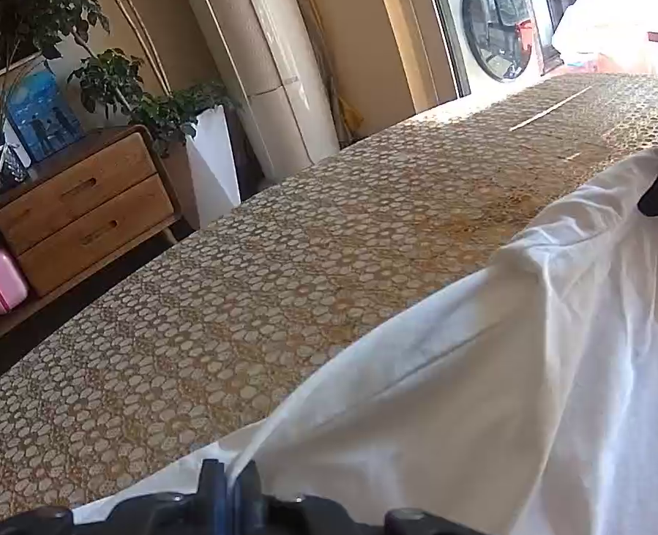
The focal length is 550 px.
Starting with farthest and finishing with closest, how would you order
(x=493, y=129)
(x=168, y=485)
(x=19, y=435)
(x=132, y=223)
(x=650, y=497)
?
1. (x=132, y=223)
2. (x=493, y=129)
3. (x=19, y=435)
4. (x=168, y=485)
5. (x=650, y=497)

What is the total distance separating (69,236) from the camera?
1434 mm

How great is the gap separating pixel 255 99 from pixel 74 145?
615 millimetres

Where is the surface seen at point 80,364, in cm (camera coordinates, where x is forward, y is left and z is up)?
(42.6, 20.9, -8.0)

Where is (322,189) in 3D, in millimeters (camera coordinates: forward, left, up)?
(609, 6, 87)

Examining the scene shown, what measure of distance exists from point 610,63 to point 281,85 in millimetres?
1668

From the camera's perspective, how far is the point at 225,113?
1.822 metres

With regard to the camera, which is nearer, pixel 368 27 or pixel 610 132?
pixel 610 132

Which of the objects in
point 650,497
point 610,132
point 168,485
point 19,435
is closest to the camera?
point 650,497

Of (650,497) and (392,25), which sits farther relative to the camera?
(392,25)

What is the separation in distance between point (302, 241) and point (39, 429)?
282 millimetres

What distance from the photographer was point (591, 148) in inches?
20.99

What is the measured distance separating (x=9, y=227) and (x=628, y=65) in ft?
8.644

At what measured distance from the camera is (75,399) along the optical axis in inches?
15.03

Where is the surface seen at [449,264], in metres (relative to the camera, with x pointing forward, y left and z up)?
(0.410, -0.091, 0.004)

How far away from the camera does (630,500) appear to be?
0.625 feet

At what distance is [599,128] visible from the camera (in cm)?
57.6

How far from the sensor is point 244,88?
5.778 ft

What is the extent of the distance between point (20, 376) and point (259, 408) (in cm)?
26.2

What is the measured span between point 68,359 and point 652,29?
113.85 inches

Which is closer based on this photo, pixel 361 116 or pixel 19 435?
pixel 19 435

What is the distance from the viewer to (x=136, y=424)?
33.9cm

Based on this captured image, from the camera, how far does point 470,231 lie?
445 mm
